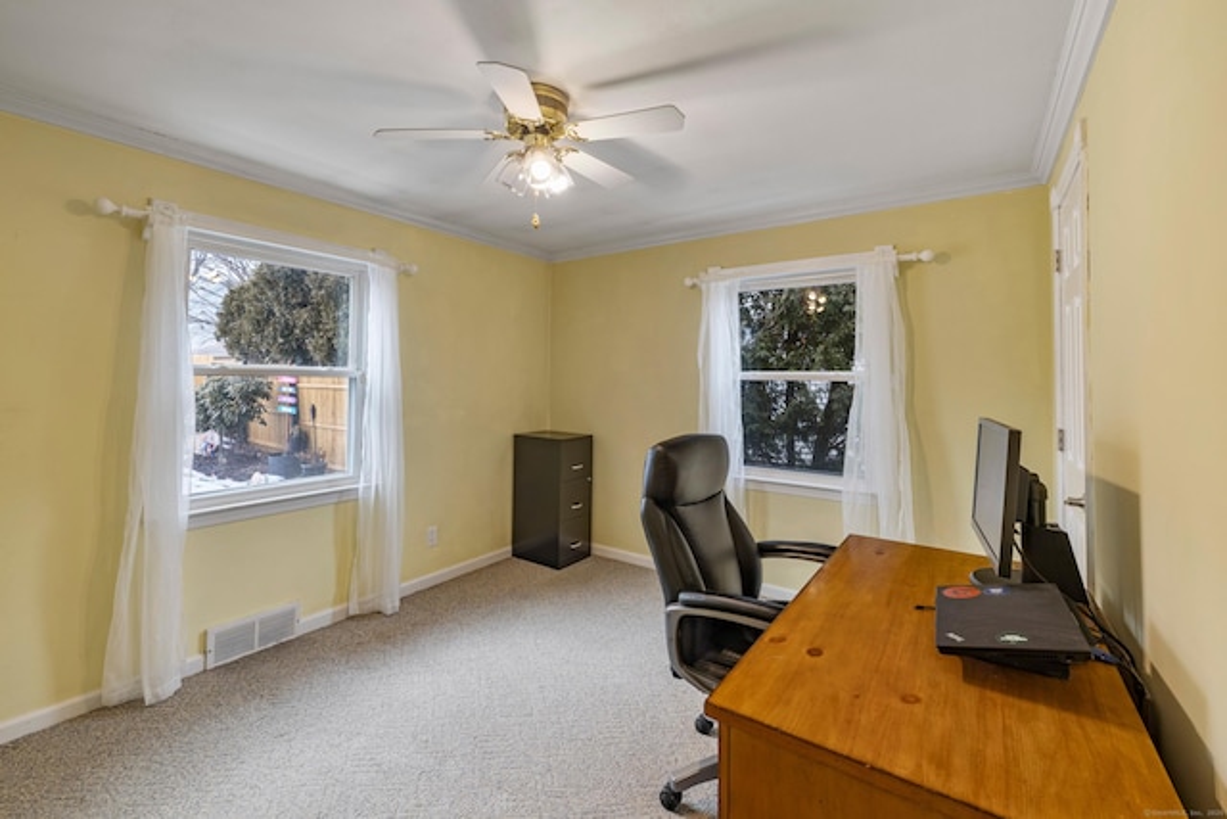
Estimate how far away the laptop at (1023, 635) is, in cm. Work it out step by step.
Opposite edges: (935, 639), (1089, 639)
Real size ≈ 31.0 cm
Apparent size = 1089 − 935 = 154 px
Focal length ≈ 540 px
Distance = focal length × real size ÷ apparent size = 540 × 31.0 ÷ 154 = 108.7 cm
